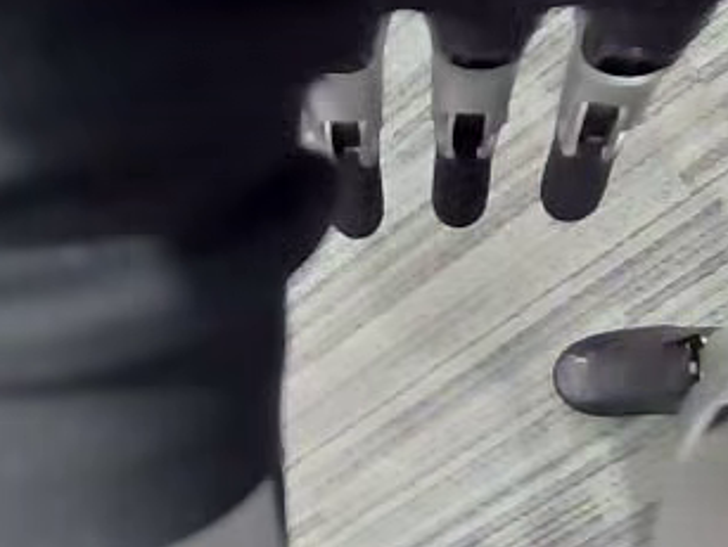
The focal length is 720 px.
Query: Camera-to-surface at column 608, row 88 range?
1: 214 millimetres
2: 138 millimetres
Result: 2
Query: Between the surface at column 347, row 481 and the surface at column 608, row 88, how far is it?
1: 562 millimetres
2: 1194 millimetres
Result: 1
Query: For the surface at column 347, row 481 and the surface at column 639, row 223, which is farther from the camera?
1: the surface at column 347, row 481
2: the surface at column 639, row 223
Result: 1
Query: Tell me the distance from the camera to the surface at column 216, row 69.
1: 98 millimetres
2: 70 millimetres
3: 50 millimetres
Result: 3
Query: Distance of the surface at column 677, row 95 from the lens?
1: 229 millimetres
2: 358 millimetres
3: 559 millimetres
Result: 3
